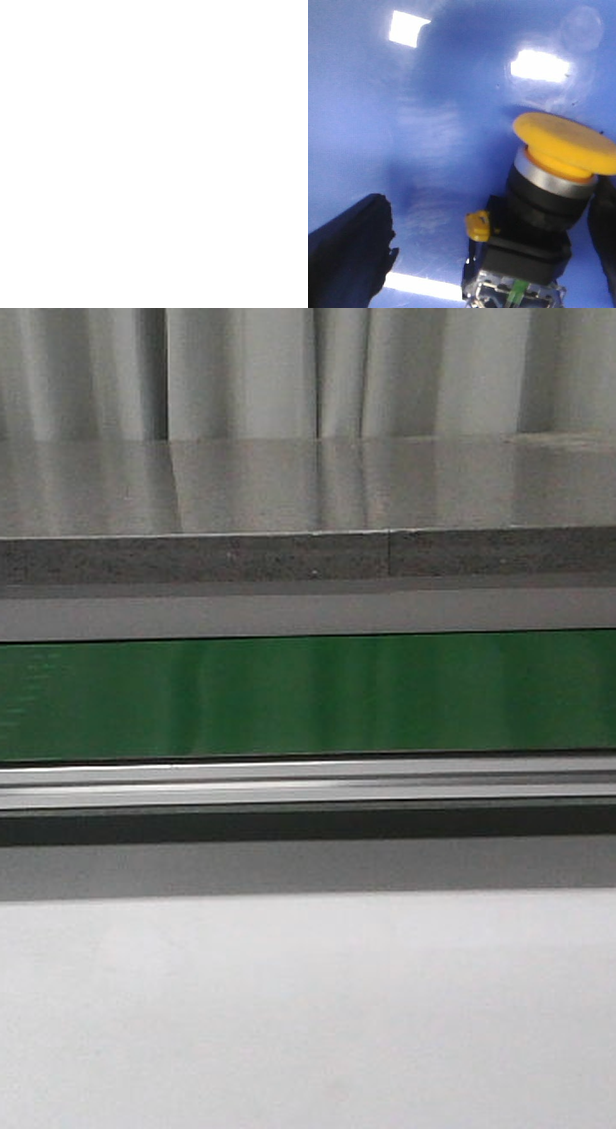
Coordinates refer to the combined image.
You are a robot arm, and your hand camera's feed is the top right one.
Operator: Give me the in-plane correction for aiming the gripper at the button located at (554, 193). [inches]
Robot: right by 0.8 inches, up by 0.8 inches
